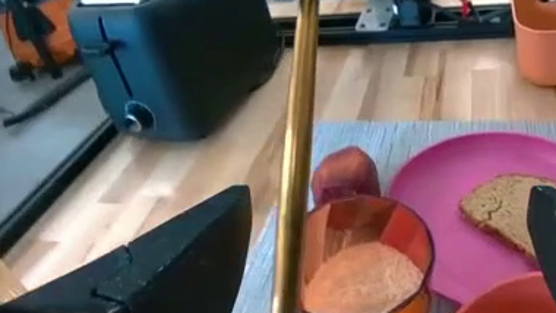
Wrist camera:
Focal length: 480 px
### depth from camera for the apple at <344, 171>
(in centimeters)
40.0

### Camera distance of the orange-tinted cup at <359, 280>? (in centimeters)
29.2

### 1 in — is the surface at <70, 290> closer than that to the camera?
no

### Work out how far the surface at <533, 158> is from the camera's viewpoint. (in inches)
16.3

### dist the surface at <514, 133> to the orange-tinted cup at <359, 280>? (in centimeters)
24.2

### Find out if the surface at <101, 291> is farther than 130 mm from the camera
no

